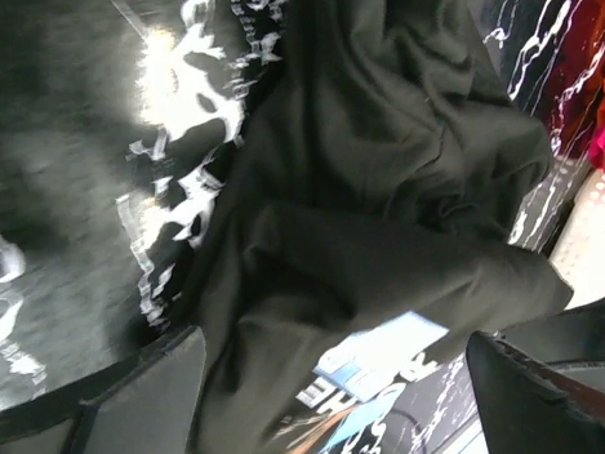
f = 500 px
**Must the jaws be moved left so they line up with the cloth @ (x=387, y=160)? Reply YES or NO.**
NO

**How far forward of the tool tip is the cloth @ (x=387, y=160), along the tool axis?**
approx. 7.4 cm

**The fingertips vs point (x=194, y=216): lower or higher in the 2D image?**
lower

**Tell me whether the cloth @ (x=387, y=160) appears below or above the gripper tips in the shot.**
above

